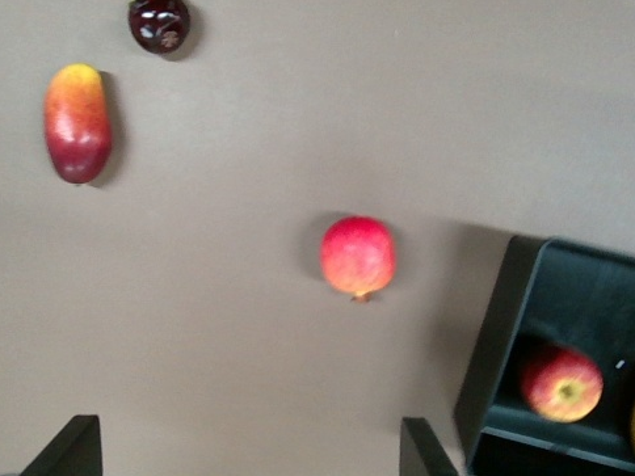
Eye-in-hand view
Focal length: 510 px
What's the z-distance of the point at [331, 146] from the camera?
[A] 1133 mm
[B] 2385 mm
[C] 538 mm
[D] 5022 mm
[C] 538 mm
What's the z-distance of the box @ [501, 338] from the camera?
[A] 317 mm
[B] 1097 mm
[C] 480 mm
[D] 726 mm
[C] 480 mm
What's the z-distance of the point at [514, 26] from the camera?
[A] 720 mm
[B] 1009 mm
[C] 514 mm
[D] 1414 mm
[C] 514 mm
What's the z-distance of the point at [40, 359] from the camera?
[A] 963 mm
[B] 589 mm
[B] 589 mm
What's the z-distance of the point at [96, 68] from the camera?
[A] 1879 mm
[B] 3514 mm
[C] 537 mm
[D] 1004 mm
[C] 537 mm
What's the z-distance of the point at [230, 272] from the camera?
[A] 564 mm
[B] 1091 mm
[A] 564 mm
